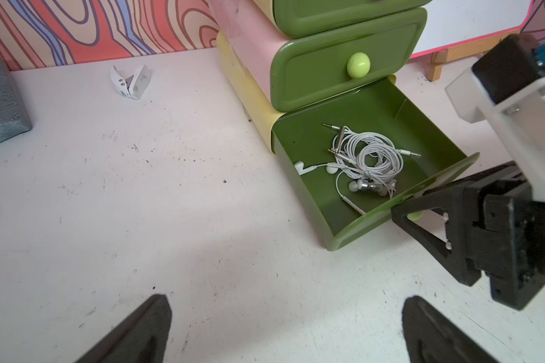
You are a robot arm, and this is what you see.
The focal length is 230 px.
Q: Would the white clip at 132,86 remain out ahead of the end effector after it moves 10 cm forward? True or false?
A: true
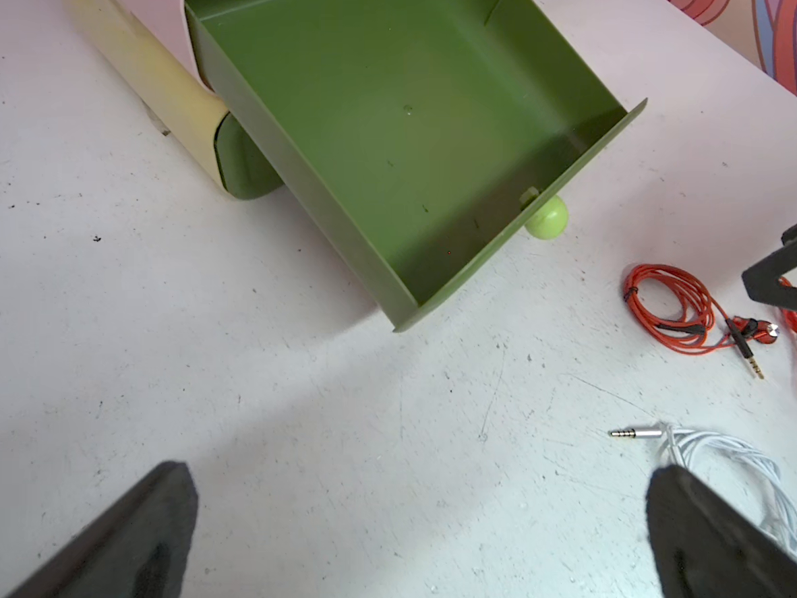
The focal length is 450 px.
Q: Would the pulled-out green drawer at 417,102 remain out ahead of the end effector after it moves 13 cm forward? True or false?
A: true
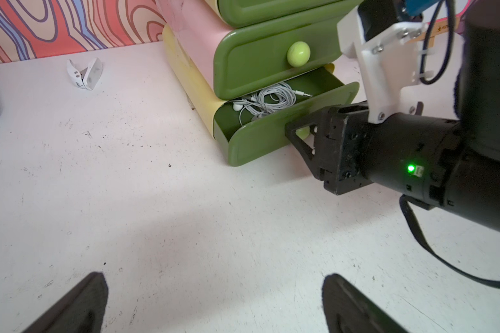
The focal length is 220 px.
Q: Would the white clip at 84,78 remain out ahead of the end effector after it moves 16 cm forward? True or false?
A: true
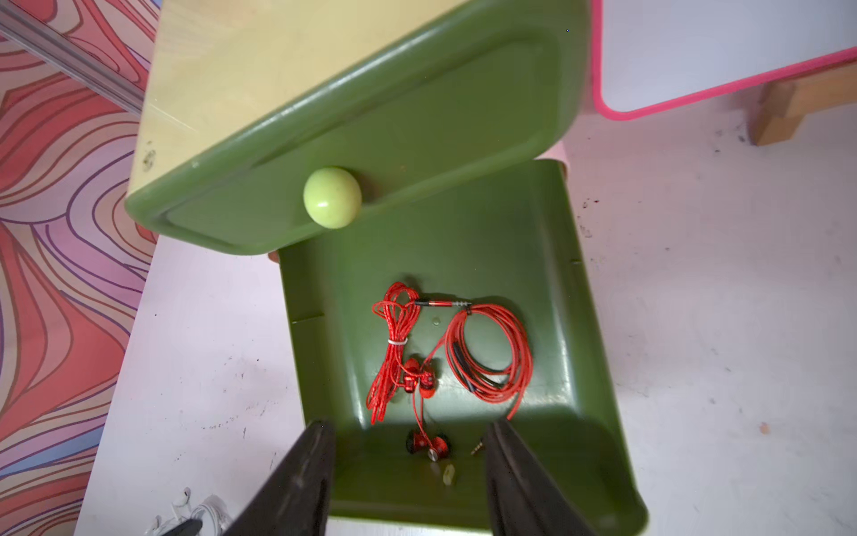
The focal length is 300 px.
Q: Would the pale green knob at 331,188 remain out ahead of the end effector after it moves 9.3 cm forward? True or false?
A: false
